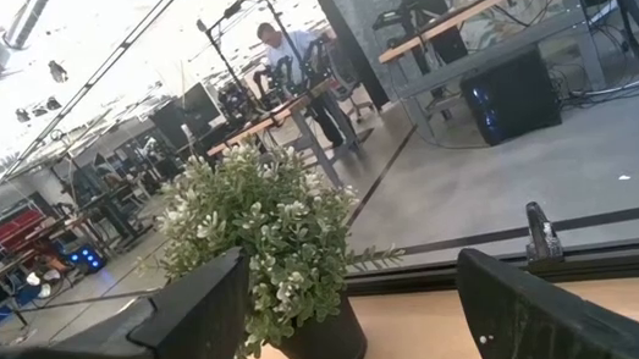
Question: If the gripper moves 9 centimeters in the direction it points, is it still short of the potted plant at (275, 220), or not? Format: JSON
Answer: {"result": true}

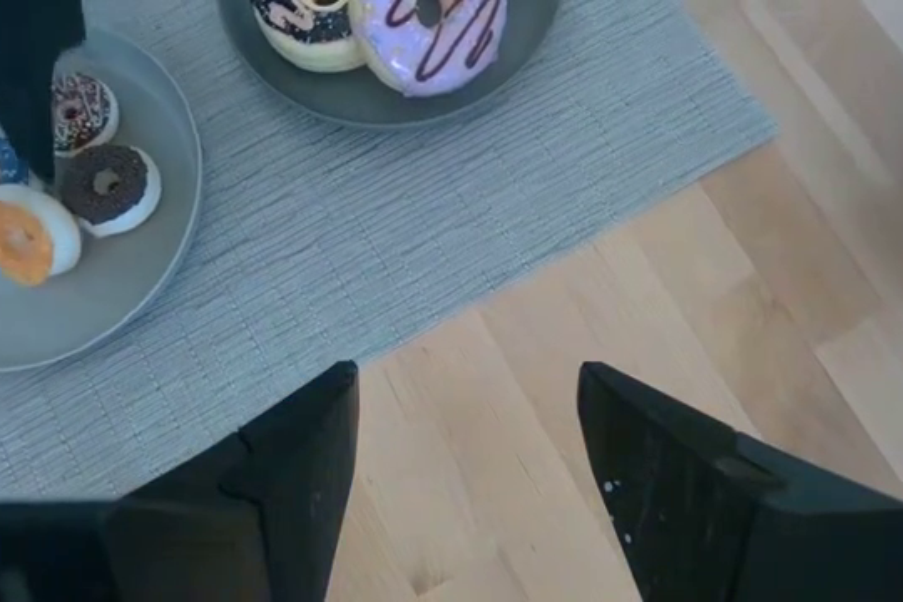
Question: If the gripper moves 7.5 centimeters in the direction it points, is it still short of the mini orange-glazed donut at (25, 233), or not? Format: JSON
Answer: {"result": true}

